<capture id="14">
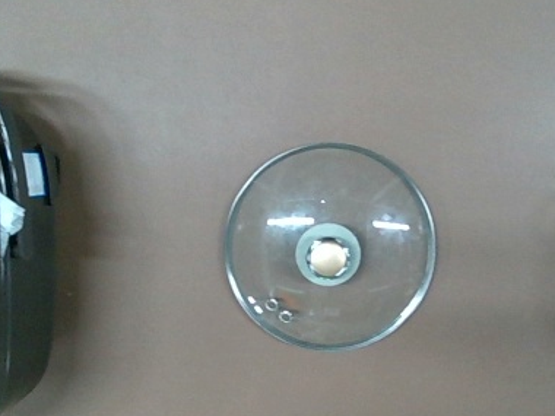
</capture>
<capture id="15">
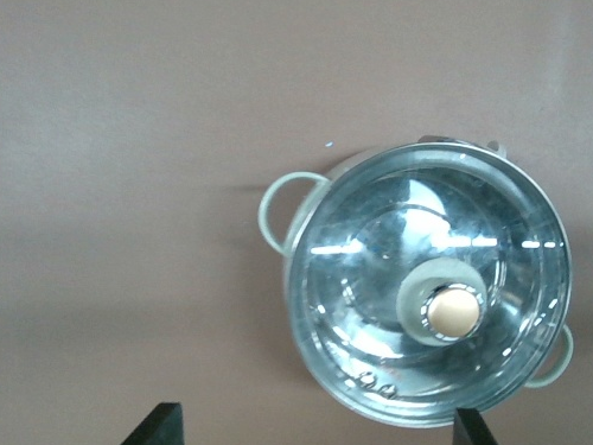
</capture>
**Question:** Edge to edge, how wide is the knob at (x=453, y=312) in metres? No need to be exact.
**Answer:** 0.04

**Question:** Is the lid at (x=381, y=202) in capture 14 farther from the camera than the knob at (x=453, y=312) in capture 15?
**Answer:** yes

